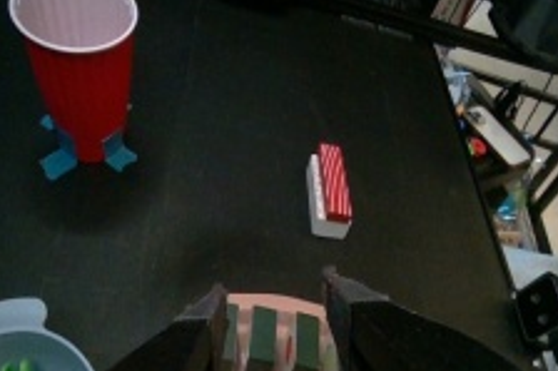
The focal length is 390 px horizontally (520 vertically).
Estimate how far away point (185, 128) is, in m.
0.45
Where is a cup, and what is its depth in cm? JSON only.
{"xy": [78, 26], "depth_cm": 38.0}
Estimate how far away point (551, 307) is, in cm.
39.1
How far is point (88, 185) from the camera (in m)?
0.39
